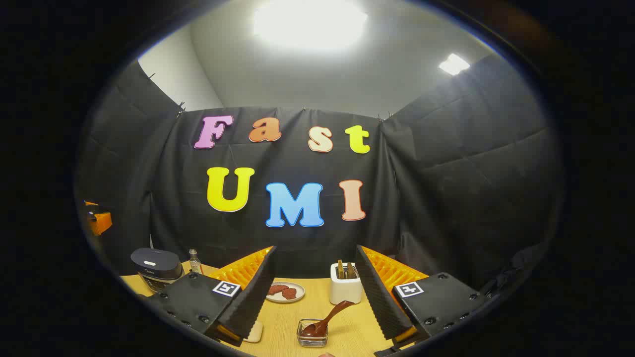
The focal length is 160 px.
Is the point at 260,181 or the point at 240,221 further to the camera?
the point at 260,181

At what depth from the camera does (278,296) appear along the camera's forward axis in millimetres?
516

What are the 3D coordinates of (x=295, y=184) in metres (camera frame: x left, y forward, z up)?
(0.152, 1.018, -0.025)

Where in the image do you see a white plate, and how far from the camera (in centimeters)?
(285, 291), 55.0 centimeters

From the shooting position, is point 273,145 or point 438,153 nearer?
point 438,153

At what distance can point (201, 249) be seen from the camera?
0.733 metres

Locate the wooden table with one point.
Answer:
[283, 322]

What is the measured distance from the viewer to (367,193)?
43.17 inches

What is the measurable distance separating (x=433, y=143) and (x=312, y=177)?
33.12 inches

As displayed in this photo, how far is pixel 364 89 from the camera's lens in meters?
2.318

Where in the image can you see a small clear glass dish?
[312, 333]

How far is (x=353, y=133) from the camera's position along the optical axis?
1.265 metres

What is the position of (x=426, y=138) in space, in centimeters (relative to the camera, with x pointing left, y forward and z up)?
(-70.3, 83.3, 31.6)

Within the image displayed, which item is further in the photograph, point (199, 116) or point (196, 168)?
point (199, 116)

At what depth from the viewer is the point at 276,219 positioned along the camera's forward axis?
0.925 m

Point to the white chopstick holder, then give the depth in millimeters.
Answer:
[345, 288], 441 millimeters

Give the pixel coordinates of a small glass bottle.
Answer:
[195,262]

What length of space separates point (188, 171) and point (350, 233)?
1.239m

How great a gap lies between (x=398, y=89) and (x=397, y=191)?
2349 mm

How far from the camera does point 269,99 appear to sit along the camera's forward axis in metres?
2.768

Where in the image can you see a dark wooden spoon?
(330,317)

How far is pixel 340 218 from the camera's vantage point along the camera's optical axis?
1.007 meters

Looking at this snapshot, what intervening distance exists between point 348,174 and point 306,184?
1.014 feet
